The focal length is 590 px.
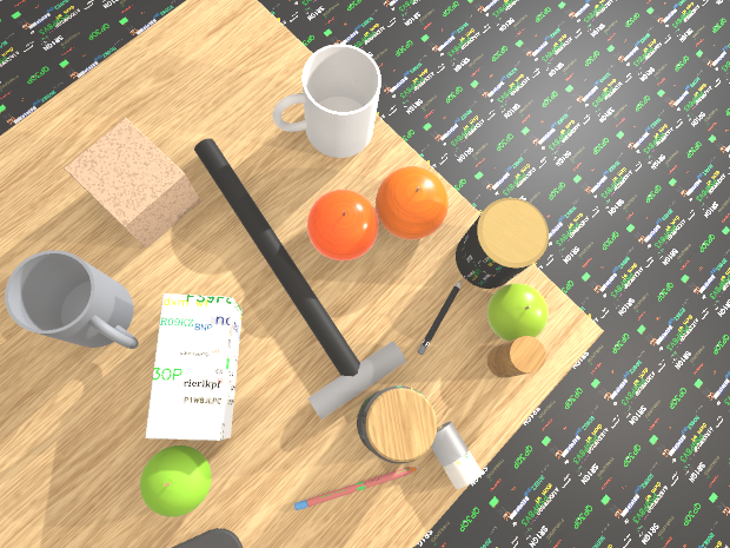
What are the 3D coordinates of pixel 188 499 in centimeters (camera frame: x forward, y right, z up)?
(56.1, -16.5, -21.2)

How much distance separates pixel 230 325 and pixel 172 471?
0.145m

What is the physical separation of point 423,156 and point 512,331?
103.1 cm

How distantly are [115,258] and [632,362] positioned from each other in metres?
1.294

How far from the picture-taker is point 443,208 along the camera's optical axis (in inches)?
25.06

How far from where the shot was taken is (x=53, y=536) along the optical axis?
59.5 centimetres

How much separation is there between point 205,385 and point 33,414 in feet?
0.668

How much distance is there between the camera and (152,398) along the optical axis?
1.826 feet

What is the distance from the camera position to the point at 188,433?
552mm

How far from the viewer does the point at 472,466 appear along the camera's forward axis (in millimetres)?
607

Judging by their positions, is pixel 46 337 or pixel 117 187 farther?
pixel 46 337

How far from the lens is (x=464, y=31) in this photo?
1679 millimetres

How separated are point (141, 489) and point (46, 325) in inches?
7.34

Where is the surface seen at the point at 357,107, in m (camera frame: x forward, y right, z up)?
(0.720, -0.009, 0.204)

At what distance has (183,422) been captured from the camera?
21.80 inches

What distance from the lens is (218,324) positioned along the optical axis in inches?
22.69

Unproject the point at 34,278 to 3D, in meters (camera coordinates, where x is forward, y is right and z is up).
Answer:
(0.571, -0.315, -0.004)

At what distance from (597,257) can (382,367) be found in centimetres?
110.9

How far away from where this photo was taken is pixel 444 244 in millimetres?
692
